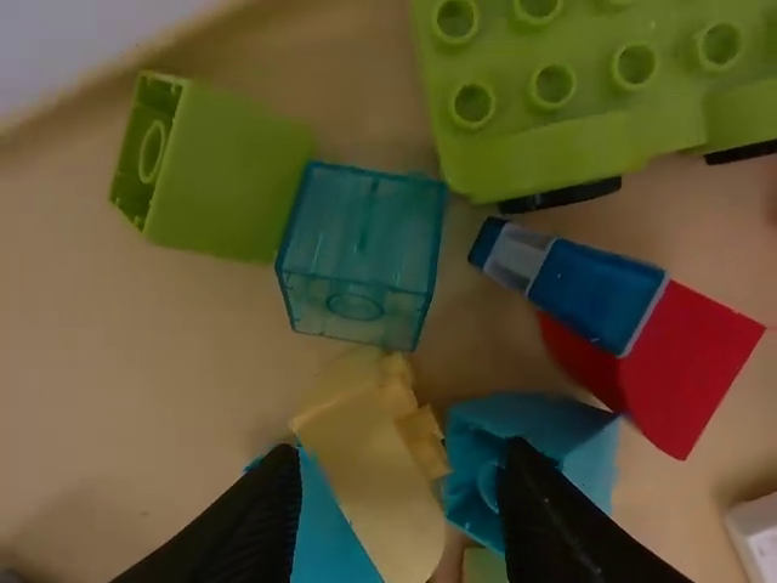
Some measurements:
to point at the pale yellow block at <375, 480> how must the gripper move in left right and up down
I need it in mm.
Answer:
Left 5 millimetres, down 8 millimetres
